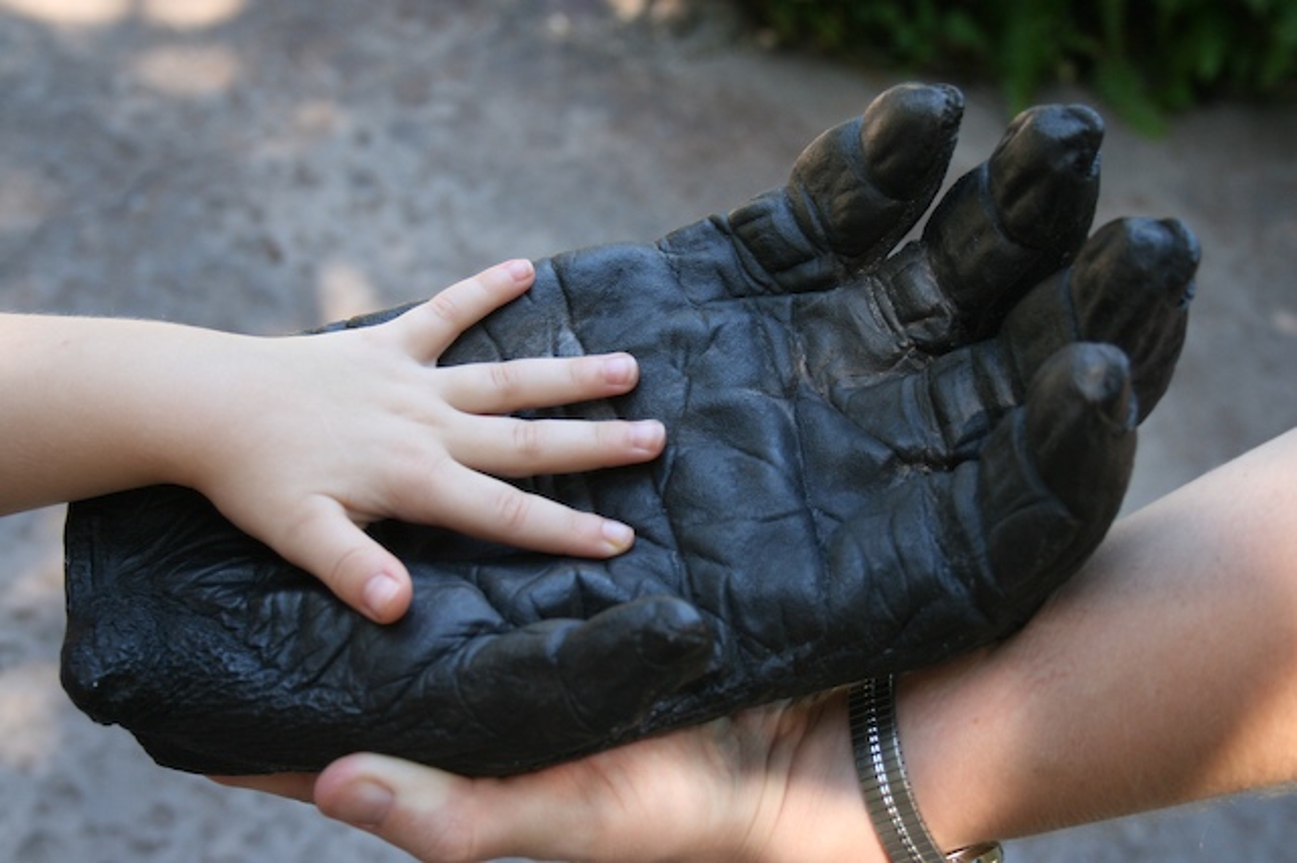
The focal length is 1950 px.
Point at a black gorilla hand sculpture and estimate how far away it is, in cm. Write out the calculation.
Location: (752, 501)
Opposite edges: (104, 720), (1190, 258)
Apparent size = sqrt((1190 - 104)^2 + (720 - 258)^2) = 1180 px
Physical size ≈ 30.0 cm
Distance = focal length * physical size / apparent size = 1950 * 30.0 / 1180 = 49.6 cm
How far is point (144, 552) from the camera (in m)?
0.516
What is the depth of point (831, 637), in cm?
48.4
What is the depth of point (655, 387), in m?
0.537
